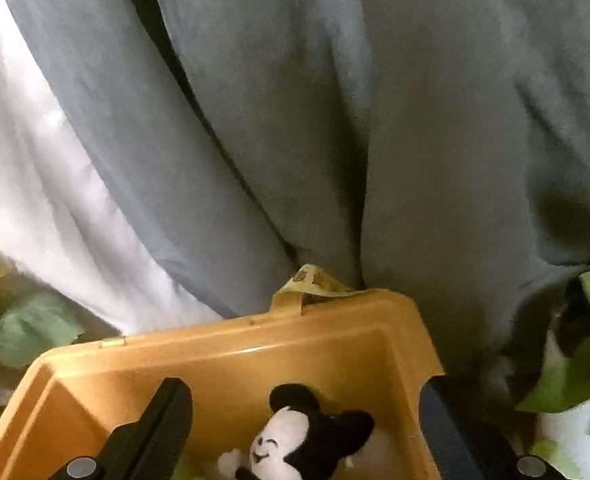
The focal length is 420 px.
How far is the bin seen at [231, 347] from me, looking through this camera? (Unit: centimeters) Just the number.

27.0

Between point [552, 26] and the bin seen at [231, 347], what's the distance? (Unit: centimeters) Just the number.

30.4

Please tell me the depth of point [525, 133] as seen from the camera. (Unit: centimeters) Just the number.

21.8

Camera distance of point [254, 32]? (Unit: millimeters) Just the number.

219

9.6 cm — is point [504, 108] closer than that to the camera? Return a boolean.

false

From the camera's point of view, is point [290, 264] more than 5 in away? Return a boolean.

true

